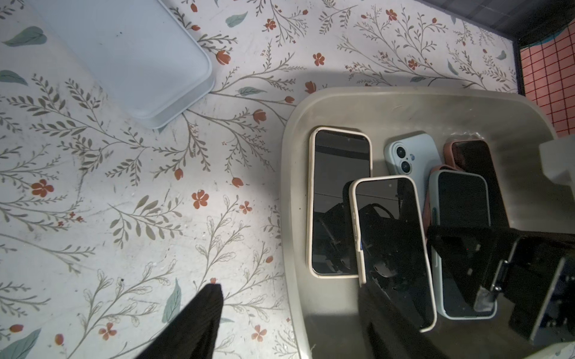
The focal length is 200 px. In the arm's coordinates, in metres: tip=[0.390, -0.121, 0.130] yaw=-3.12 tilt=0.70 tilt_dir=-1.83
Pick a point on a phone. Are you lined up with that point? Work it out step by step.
Phone: at (386, 211)
Where the gripper would land, going straight down: (261, 255)
Offset right in the image ≈ 0.128 m
Offset up in the image ≈ 0.042 m
Image right, in the arm's axes = (cos(yaw), sin(yaw)) = (cos(-3.12), sin(-3.12)) = (-1.000, -0.022)
Image up, in the arm's axes = (-sin(yaw), cos(yaw)) = (0.022, -1.000)
Move = offset right × image right + offset up × image up = 0.128 × (-1.000, -0.022) + 0.042 × (0.022, -1.000) = (-0.127, -0.045) m
Goal = tip + move = (0.390, -0.121) + (-0.127, -0.045) = (0.263, -0.166) m
Distance to move = √((-0.127)² + (-0.045)²) = 0.135 m
Lined up (within 0.02 m)? 0.135 ≥ 0.02, so no
